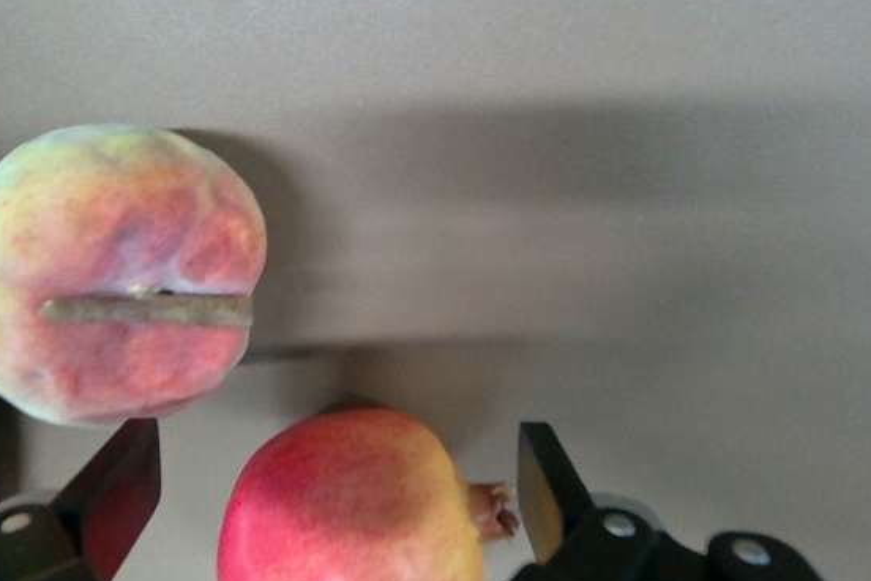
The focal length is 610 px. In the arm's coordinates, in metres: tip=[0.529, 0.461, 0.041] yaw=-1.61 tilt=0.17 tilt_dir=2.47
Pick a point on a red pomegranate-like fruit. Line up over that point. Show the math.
Red pomegranate-like fruit: pixel (352, 513)
Where the gripper would land: (345, 436)
Offset right in the image ≈ 0.004 m
Offset up in the image ≈ -0.008 m
Image right, in the arm's axes = (cos(yaw), sin(yaw)) = (cos(-1.61), sin(-1.61)) = (-0.039, -0.999)
Image up, in the arm's axes = (-sin(yaw), cos(yaw)) = (0.999, -0.039)
Move = offset right × image right + offset up × image up = 0.004 × (-0.039, -0.999) + (-0.008) × (0.999, -0.039) = (-0.008, -0.004) m
Goal = tip + move = (0.529, 0.461) + (-0.008, -0.004) = (0.521, 0.457) m
Length of the move = √((-0.008)² + (-0.004)²) = 0.009 m
Lined up already (within 0.02 m)? 0.009 < 0.02, so yes
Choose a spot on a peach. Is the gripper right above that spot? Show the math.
Peach: pixel (111, 277)
Where the gripper would land: (345, 436)
Offset right in the image ≈ -0.049 m
Offset up in the image ≈ 0.052 m
Image right, in the arm's axes = (cos(yaw), sin(yaw)) = (cos(-1.61), sin(-1.61)) = (-0.039, -0.999)
Image up, in the arm's axes = (-sin(yaw), cos(yaw)) = (0.999, -0.039)
Move = offset right × image right + offset up × image up = -0.049 × (-0.039, -0.999) + 0.052 × (0.999, -0.039) = (0.054, 0.047) m
Goal = tip + move = (0.529, 0.461) + (0.054, 0.047) = (0.583, 0.508) m
Length of the move = √(0.054² + 0.047²) = 0.072 m
Lined up (within 0.02 m)? 0.072 ≥ 0.02, so no
